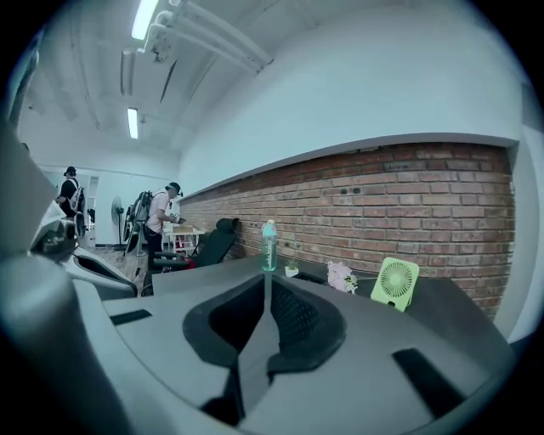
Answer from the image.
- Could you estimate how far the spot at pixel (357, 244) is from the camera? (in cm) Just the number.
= 63.3
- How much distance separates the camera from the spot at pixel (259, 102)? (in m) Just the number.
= 1.027
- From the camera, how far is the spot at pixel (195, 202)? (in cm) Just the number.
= 244.4
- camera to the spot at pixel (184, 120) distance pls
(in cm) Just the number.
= 223.5
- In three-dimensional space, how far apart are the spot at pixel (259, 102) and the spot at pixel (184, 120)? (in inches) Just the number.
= 99.4
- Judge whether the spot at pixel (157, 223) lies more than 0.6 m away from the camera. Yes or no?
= Yes
